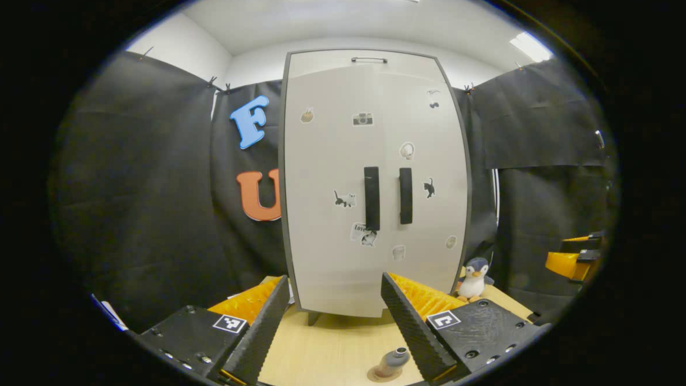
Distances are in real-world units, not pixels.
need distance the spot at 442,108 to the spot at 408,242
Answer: 0.413 m.
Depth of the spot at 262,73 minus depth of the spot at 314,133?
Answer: 0.492 m.
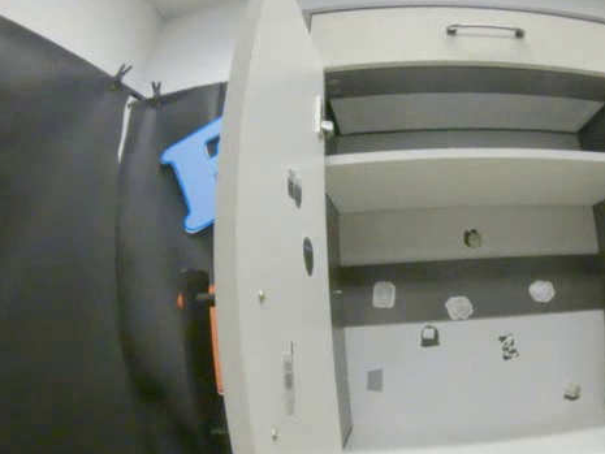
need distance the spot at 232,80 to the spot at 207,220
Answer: 0.833 m.
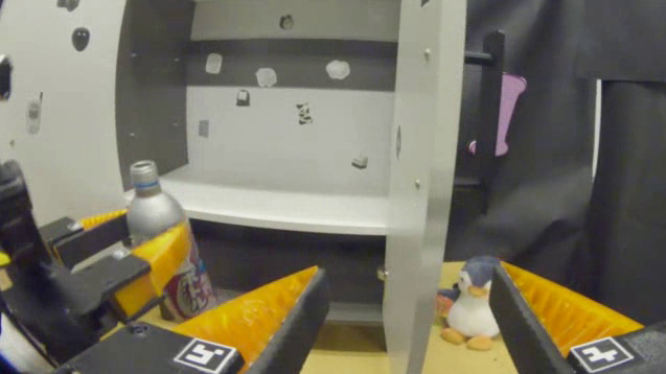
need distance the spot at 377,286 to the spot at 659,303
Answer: 0.783 m.
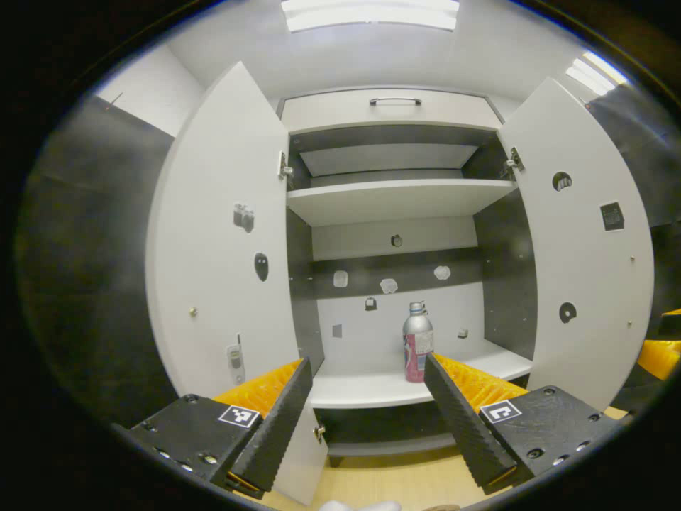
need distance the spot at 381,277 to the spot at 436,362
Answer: 0.484 m.
